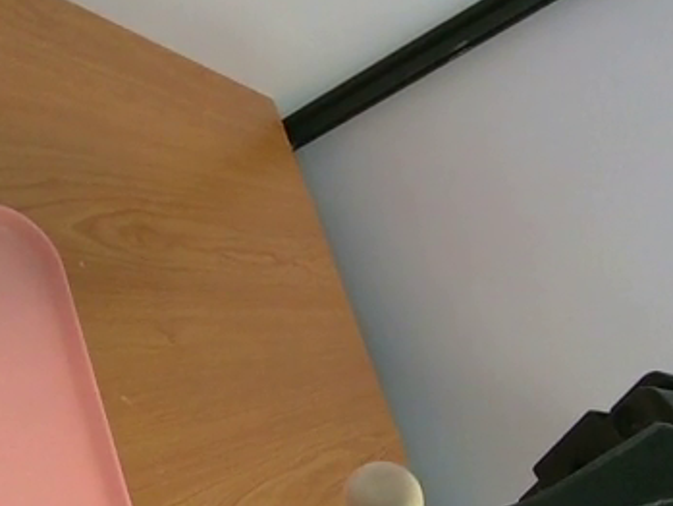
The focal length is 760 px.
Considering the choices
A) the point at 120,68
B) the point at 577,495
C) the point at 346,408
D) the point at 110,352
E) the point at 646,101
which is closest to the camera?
the point at 577,495

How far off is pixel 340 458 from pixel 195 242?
21.0 centimetres

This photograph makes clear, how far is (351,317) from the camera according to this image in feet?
2.457

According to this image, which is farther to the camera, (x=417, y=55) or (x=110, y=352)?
(x=417, y=55)

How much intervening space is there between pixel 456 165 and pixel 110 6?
382 mm

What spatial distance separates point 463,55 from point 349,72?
0.120m

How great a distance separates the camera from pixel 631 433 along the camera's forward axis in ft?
0.622

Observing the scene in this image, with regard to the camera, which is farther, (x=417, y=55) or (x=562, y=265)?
(x=417, y=55)

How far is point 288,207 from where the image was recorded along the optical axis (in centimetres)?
73.1

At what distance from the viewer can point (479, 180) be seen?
791 millimetres

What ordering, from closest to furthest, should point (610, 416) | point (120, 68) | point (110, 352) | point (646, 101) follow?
point (610, 416) → point (110, 352) → point (120, 68) → point (646, 101)

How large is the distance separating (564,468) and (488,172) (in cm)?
60.6

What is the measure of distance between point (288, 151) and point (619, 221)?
0.332 metres

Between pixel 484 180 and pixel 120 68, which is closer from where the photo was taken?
pixel 120 68

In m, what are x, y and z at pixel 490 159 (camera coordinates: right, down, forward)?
(0.157, -0.094, 0.789)

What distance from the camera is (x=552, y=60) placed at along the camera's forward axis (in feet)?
2.532

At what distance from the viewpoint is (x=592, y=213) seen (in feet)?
2.433

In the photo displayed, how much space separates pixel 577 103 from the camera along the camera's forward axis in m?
0.758

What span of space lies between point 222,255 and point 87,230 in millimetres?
143

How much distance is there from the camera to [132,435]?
0.414m

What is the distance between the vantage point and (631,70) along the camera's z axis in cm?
74.0

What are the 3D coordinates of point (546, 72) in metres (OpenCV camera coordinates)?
(0.207, -0.177, 0.772)

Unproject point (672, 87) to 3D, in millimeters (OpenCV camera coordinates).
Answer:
(309, -151, 723)
